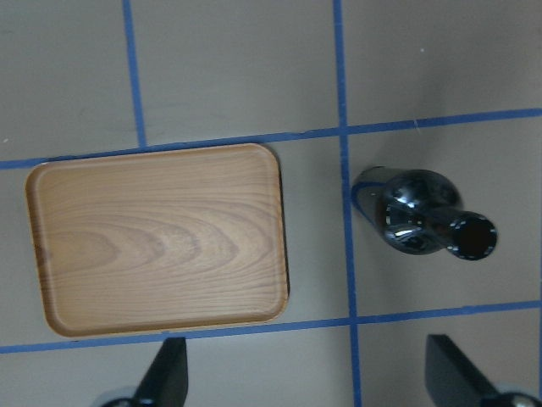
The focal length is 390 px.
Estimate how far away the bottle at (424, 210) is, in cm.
32.0
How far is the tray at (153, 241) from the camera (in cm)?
49.1
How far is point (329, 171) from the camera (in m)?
0.479
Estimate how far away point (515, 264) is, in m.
0.492
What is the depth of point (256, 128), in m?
0.473
